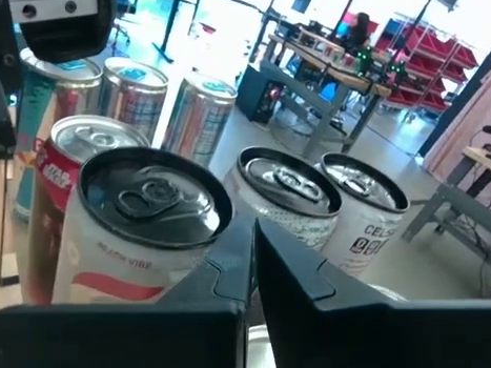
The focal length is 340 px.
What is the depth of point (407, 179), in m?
3.849
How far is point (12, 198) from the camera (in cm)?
28.0
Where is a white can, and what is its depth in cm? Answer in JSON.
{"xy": [150, 210], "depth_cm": 10.9}
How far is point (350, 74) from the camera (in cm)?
318.8
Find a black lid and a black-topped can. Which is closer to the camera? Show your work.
Black lid: at (359, 179), depth ≈ 19.6 cm
Black-topped can: at (274, 182), depth ≈ 15.7 cm
Depths: 15.7 < 19.6
Closer to the camera: black-topped can
